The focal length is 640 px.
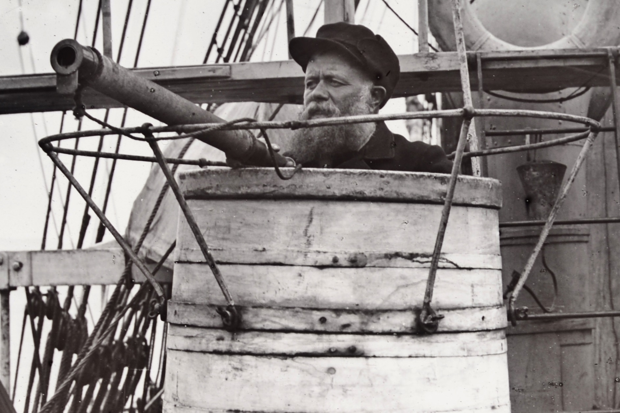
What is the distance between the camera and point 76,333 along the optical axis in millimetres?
4672

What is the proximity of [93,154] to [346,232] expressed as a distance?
2.56 feet

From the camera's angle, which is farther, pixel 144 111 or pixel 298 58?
pixel 298 58

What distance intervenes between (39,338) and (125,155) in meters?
3.21

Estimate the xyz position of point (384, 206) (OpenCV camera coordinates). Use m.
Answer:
(0.22, 0.00, 1.87)

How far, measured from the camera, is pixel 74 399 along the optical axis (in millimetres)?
4242

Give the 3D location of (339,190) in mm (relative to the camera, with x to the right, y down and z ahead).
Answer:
(86, -46, 1847)

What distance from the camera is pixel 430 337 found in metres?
1.85

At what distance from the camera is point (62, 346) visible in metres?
4.55

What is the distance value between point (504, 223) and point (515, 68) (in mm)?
863

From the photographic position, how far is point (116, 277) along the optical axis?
3812 mm

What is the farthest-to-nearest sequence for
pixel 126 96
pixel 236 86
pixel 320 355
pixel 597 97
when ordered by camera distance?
1. pixel 597 97
2. pixel 236 86
3. pixel 320 355
4. pixel 126 96

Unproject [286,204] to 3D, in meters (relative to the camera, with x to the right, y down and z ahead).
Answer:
(-0.07, -0.01, 1.86)

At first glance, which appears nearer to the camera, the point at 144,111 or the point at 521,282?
the point at 144,111

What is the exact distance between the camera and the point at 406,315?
184 centimetres

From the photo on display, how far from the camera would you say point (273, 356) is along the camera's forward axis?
1806 mm

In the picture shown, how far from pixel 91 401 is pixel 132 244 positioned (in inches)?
52.5

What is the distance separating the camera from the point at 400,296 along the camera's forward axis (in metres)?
1.84

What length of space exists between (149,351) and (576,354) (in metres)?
3.04

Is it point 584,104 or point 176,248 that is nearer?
point 176,248

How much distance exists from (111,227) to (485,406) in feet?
4.19

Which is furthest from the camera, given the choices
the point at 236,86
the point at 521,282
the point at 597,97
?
the point at 597,97

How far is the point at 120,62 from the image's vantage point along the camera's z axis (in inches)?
205
